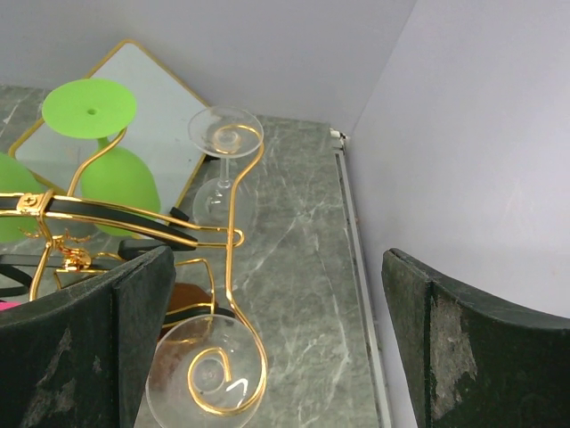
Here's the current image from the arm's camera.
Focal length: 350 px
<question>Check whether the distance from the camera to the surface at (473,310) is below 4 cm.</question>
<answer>no</answer>
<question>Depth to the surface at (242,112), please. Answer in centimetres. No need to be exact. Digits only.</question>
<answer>34</answer>
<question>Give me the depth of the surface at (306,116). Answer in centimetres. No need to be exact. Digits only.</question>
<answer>75</answer>
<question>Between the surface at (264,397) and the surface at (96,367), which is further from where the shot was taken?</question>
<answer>surface at (264,397)</answer>
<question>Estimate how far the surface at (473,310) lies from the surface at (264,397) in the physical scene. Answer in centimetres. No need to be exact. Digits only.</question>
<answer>45</answer>
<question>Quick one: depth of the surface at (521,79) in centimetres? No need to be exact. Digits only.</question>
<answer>34</answer>
